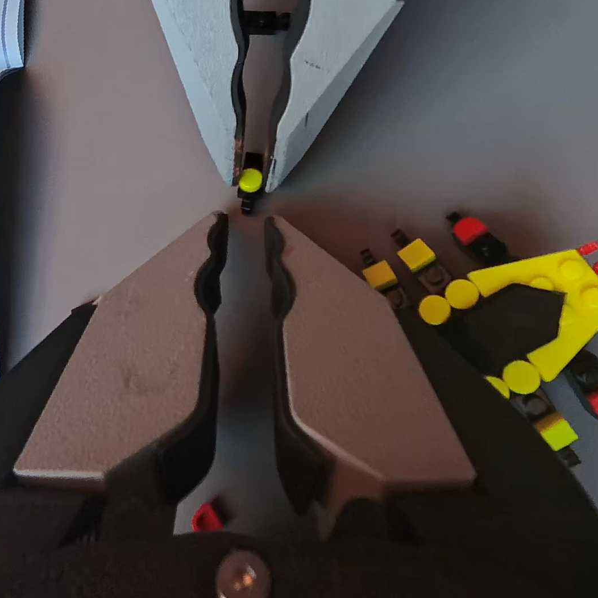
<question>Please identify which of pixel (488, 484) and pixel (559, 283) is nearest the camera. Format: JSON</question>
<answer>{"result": "pixel (488, 484)"}</answer>
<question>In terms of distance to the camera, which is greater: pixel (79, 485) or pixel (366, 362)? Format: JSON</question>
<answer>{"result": "pixel (366, 362)"}</answer>
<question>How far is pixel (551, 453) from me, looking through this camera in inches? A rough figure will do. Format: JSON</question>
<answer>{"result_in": 3}</answer>
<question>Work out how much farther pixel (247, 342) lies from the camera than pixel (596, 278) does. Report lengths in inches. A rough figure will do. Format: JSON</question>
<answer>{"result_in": 1}</answer>
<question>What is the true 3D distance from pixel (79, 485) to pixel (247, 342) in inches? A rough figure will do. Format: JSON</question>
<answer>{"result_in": 3}</answer>
